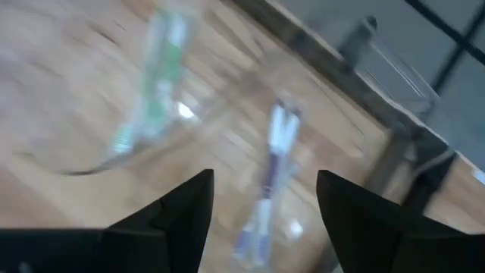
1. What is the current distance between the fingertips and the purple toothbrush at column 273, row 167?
7.5 inches, roughly.
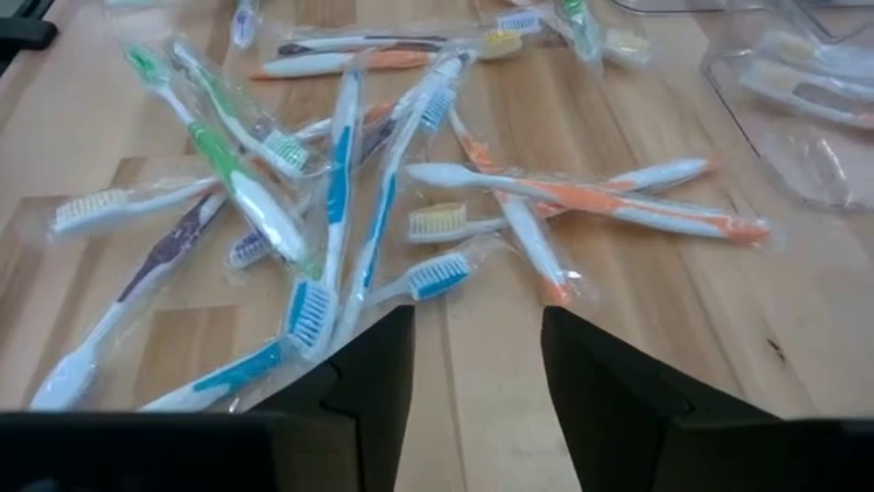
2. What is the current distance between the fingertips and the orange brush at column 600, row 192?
5.7 inches, roughly.
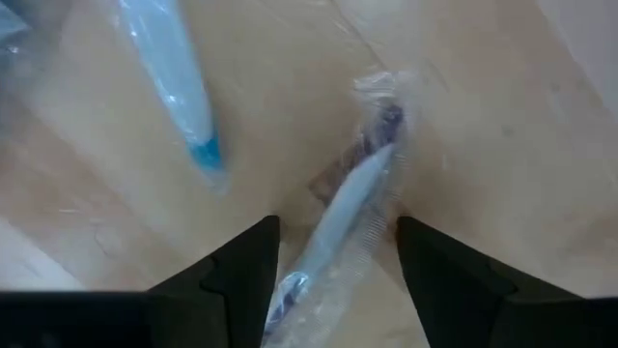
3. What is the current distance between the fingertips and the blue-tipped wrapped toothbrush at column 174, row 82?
2.8 inches, roughly.
